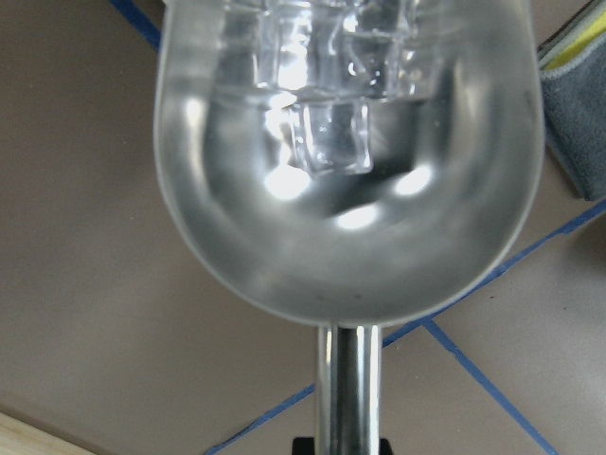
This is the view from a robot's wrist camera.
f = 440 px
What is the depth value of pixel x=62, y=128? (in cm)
28.0 cm, roughly.
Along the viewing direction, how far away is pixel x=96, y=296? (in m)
Roughly 0.347 m from the viewpoint.
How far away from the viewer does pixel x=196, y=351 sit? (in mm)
It's roughly 385 mm from the lens.
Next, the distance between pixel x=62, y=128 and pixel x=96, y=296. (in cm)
I get 13.6 cm.
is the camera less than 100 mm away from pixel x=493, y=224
No
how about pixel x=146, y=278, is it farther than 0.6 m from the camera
No
